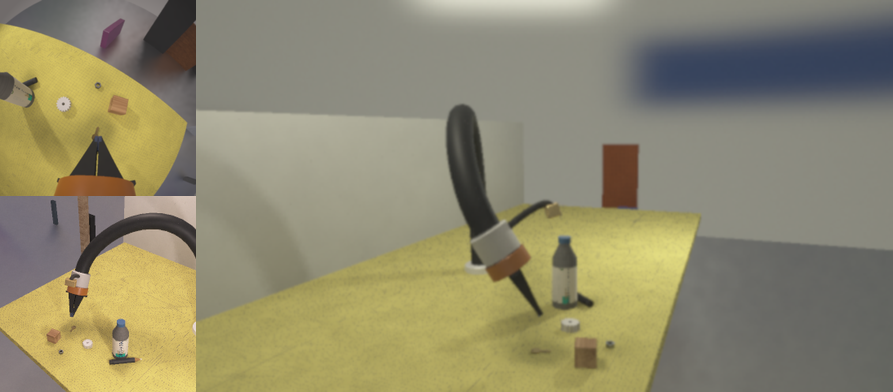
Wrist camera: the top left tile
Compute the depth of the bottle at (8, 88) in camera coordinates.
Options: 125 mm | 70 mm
125 mm

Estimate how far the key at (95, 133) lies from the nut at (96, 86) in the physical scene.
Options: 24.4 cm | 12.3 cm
12.3 cm

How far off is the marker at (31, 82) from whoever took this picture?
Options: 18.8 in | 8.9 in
8.9 in

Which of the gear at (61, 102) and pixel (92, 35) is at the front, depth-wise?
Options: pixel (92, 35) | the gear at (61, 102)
the gear at (61, 102)

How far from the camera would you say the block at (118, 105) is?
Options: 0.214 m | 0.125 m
0.214 m

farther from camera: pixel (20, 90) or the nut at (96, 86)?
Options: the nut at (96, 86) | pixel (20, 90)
the nut at (96, 86)

